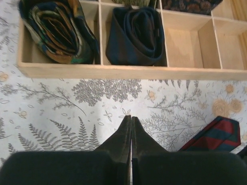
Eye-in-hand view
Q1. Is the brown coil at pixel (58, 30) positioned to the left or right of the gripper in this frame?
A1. left

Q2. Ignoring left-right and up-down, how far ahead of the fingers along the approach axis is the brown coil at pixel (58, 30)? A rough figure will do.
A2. 16 cm

